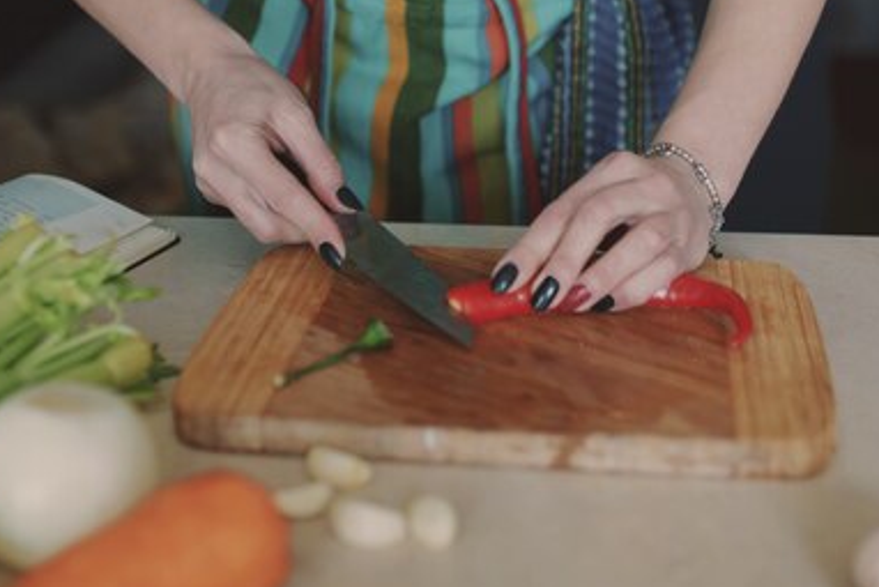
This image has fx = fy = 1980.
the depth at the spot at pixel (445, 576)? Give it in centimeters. approx. 84.5 centimeters
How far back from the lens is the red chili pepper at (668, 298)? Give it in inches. approx. 40.7 inches
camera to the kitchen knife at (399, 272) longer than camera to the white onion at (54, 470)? yes
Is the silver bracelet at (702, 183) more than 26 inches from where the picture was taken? yes
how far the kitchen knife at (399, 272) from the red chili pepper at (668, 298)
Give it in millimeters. approx. 141 millimeters
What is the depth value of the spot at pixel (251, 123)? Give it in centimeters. approx. 105.0 centimeters
